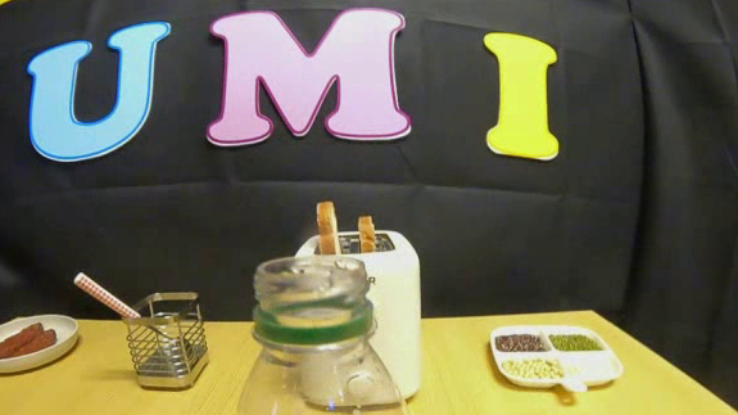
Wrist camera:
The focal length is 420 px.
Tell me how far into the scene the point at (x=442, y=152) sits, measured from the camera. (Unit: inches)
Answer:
29.0 in
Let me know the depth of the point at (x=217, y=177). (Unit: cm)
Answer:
69.8 cm
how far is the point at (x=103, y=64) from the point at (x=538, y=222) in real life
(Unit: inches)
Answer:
36.2 in
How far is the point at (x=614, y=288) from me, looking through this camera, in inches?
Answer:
31.1 in
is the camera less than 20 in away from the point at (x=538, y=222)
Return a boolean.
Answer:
false
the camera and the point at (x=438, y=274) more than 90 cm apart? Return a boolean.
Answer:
false
